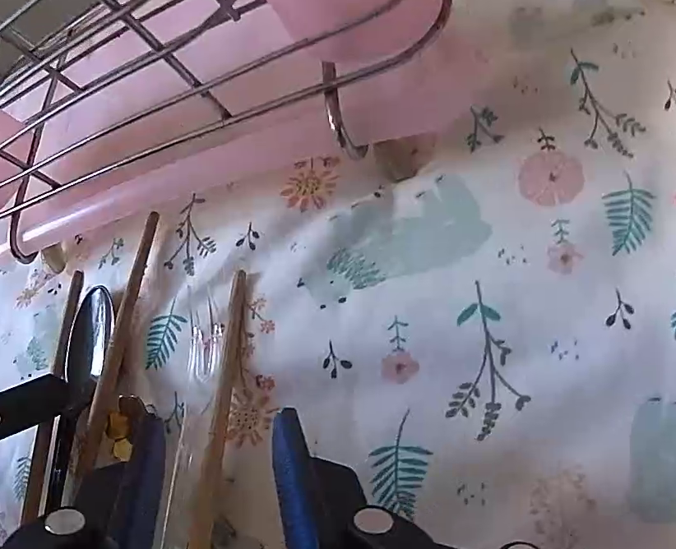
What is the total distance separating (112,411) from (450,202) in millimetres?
149

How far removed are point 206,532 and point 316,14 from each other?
0.166m

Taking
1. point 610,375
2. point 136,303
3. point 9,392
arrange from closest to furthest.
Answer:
1. point 610,375
2. point 9,392
3. point 136,303

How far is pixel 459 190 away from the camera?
0.563ft

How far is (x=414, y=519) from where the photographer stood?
134mm

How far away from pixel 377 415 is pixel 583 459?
0.065 m

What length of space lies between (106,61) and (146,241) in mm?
107

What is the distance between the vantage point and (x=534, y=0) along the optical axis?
18.7 centimetres

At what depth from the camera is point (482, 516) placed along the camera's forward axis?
127mm

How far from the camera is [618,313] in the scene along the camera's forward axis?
0.434 feet

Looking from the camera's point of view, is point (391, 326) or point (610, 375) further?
point (391, 326)

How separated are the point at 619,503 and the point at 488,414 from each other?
0.049m

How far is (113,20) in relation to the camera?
122 millimetres

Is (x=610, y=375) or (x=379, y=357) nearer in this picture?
(x=610, y=375)

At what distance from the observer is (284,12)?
13.8cm

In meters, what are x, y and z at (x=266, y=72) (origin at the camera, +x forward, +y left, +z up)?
(0.172, 0.023, 0.073)

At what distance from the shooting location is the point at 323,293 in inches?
6.81

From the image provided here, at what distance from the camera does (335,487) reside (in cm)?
9.3

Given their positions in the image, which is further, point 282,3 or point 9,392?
point 9,392

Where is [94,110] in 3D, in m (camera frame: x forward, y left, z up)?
(0.217, 0.114, 0.082)

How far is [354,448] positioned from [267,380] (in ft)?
0.128

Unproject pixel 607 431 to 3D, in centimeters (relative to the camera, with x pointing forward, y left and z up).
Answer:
(12.3, -7.8, -4.1)

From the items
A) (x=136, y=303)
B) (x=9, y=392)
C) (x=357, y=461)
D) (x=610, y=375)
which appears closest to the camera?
(x=610, y=375)
